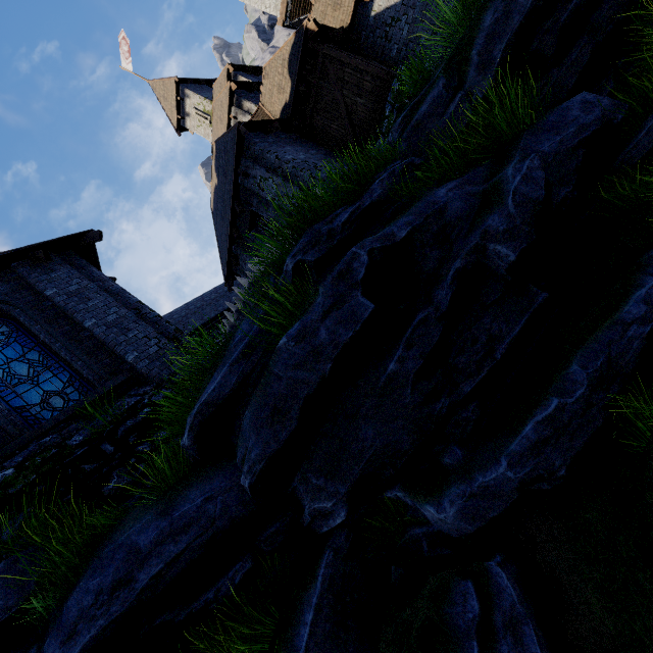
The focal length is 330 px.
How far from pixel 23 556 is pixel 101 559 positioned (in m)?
1.10

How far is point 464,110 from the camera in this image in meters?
4.45

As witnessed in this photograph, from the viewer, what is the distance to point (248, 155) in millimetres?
12117

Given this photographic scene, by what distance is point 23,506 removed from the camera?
493 centimetres

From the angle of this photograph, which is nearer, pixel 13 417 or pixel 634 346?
pixel 634 346

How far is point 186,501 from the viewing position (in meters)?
3.95

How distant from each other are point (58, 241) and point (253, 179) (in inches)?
257

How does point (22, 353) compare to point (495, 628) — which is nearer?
point (495, 628)

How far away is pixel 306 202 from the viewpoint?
4980 mm

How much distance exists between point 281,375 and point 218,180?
13.9 m

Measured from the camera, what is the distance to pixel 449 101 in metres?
5.19

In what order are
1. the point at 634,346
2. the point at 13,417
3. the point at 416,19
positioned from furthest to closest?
the point at 416,19 → the point at 13,417 → the point at 634,346

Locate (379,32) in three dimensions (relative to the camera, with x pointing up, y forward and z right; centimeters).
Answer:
(1187, 1316, 212)

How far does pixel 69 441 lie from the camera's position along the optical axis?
5.87m

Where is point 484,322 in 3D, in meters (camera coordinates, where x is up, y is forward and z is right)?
(0.04, 3.69, 1.78)

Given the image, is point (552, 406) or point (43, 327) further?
point (43, 327)

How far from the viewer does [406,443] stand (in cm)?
345

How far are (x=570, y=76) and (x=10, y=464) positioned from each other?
10655mm

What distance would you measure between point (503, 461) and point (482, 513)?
22.8 inches

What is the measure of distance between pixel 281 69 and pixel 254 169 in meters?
4.98

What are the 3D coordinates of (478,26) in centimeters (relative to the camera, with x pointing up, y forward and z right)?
(430, 467, 217)

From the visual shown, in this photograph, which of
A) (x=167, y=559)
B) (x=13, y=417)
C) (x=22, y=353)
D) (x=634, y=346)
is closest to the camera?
(x=634, y=346)

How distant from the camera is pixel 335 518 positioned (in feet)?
12.2
